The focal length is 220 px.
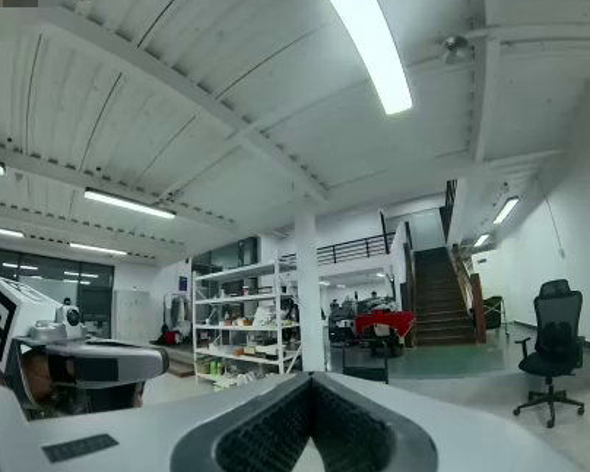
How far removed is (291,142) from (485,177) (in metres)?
2.60

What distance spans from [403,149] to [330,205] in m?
1.24

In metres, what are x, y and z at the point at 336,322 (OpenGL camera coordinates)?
(0.953, -1.989, -4.780)

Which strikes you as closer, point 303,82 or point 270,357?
point 303,82

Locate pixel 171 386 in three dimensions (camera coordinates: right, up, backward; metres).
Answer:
(-2.128, -2.424, -2.945)

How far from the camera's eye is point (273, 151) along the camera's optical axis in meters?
2.24

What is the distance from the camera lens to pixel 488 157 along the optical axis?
78.35 inches

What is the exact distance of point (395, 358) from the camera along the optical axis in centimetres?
298.2

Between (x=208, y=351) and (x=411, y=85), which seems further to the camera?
(x=208, y=351)

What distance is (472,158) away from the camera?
6.865 ft

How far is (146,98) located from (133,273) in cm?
525.3

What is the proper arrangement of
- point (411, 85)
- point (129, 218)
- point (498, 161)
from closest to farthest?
1. point (411, 85)
2. point (498, 161)
3. point (129, 218)

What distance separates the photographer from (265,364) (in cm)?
303.8

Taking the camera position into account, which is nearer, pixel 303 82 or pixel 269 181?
pixel 303 82

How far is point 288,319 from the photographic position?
2.89 m

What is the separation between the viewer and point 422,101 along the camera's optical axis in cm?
165.9

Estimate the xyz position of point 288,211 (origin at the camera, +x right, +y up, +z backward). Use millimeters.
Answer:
(-106, 392, -3497)

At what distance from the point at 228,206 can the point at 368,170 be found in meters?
2.20

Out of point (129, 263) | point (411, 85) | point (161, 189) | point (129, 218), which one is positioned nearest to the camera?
point (411, 85)

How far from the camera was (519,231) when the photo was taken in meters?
3.23

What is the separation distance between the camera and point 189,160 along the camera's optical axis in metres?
2.39

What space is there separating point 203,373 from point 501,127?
17.524 ft

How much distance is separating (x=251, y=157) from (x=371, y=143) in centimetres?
131.3
